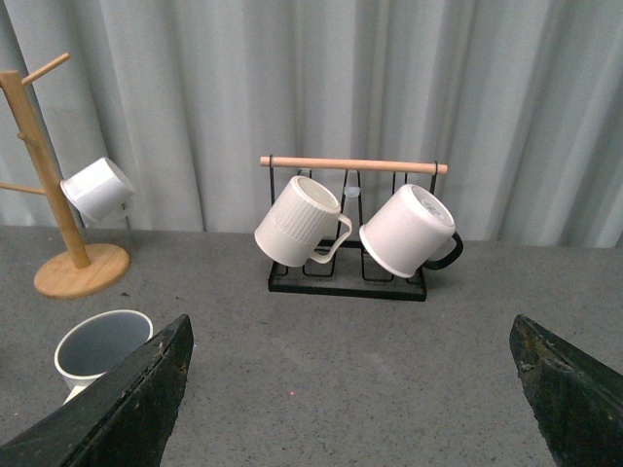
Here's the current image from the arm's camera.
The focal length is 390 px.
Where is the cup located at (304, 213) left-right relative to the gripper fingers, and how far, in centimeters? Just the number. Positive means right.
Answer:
-1.9
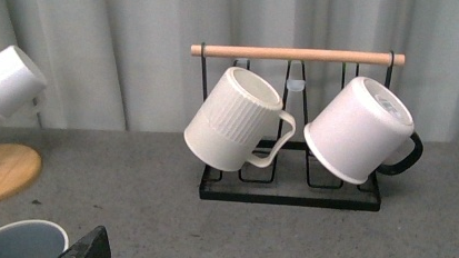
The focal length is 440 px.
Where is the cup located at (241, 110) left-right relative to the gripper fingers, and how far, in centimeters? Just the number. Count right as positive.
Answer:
-1.4
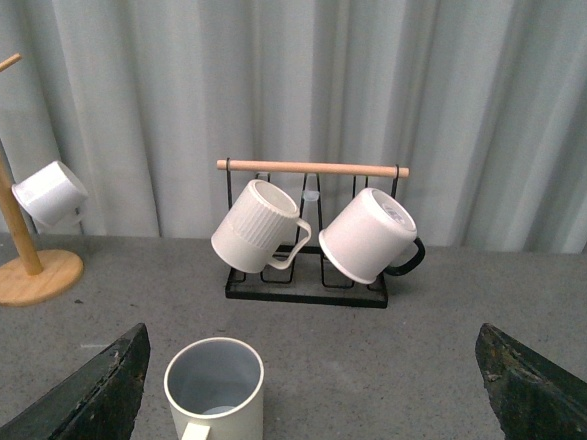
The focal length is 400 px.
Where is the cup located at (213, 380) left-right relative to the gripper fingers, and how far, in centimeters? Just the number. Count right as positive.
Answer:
-6.6
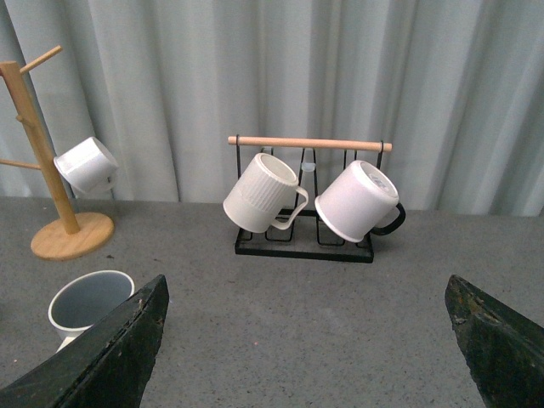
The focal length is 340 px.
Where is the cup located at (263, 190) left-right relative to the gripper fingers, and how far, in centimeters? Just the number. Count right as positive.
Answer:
-2.2
